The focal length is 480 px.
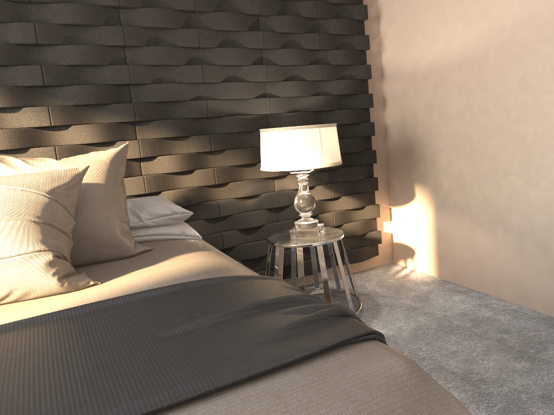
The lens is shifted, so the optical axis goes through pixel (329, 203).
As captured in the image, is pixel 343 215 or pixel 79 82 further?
pixel 343 215

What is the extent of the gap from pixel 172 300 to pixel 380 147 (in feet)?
8.07

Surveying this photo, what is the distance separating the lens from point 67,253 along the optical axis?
1.62 meters

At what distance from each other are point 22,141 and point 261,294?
1687 mm

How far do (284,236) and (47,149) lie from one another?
4.28 feet

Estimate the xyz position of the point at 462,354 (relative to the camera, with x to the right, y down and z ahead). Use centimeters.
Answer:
(62, 71, 221)

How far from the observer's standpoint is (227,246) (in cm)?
292

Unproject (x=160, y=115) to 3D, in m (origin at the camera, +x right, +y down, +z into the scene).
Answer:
(-0.95, -0.49, 2.67)

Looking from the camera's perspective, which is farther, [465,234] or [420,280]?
[420,280]

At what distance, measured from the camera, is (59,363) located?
3.37 feet

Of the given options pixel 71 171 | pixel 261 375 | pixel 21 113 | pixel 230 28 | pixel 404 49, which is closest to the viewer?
pixel 261 375

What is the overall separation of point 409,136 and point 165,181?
166 cm

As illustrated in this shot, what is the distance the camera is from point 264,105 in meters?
2.96

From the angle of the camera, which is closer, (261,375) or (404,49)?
(261,375)

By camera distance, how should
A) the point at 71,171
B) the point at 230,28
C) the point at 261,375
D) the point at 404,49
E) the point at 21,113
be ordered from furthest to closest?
the point at 404,49, the point at 230,28, the point at 21,113, the point at 71,171, the point at 261,375

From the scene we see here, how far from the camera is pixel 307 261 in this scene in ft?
10.6

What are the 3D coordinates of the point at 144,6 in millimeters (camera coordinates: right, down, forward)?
(-998, -1059, 2569)

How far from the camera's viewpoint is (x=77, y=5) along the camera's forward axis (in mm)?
2383

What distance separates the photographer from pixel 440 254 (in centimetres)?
324

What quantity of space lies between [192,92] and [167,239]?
3.09 feet

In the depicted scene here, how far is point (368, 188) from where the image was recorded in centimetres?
344

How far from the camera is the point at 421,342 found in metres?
2.36

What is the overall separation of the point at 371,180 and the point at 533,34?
1448 millimetres
